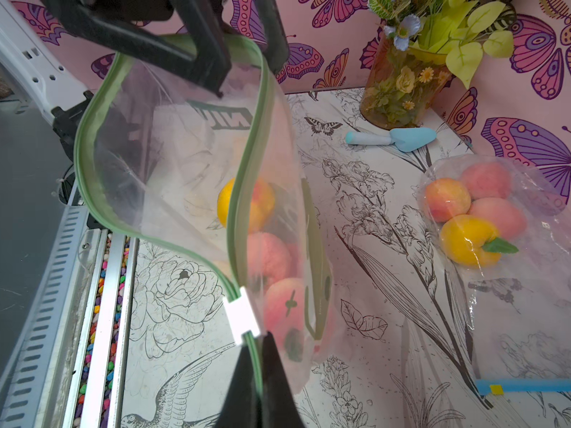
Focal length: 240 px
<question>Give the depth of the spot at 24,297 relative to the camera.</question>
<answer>304 mm</answer>
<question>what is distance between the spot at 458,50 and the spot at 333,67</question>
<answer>377 mm</answer>
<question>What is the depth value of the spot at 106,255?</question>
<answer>354 mm</answer>
